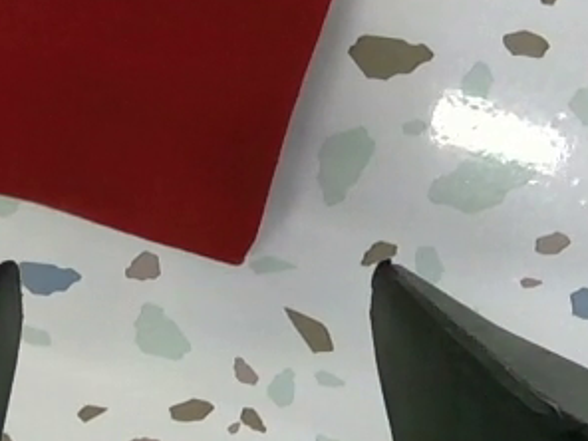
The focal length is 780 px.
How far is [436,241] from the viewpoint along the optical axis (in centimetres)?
21.2

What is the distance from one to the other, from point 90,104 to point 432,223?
0.306ft

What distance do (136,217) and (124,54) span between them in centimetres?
4.6

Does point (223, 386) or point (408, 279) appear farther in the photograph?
point (223, 386)

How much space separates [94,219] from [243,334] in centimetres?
5.5

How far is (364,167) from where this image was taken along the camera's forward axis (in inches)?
7.99

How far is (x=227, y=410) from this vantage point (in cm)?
24.0

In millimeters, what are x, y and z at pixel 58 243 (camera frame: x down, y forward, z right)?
(7, 217, -67)

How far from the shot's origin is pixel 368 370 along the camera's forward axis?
23.1 centimetres

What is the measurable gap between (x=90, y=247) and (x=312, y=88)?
0.254 ft

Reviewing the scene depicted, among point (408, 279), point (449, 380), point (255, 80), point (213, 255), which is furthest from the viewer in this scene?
point (213, 255)

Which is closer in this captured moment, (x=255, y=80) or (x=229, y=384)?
(x=255, y=80)

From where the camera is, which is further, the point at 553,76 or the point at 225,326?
the point at 225,326

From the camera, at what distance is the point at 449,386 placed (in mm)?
106

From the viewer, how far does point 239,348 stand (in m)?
0.23

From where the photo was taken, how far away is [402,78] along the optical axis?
0.631ft

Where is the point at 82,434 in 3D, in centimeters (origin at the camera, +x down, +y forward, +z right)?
(6.9, 24.7, -6.8)

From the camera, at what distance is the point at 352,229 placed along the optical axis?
211 mm

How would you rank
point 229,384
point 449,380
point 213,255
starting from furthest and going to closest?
point 229,384 → point 213,255 → point 449,380

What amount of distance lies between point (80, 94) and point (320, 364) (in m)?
0.10

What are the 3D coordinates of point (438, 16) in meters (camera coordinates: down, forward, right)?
(-0.048, 0.186, 0.033)

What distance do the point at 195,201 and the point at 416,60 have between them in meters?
0.07

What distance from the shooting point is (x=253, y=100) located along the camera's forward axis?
0.621 feet
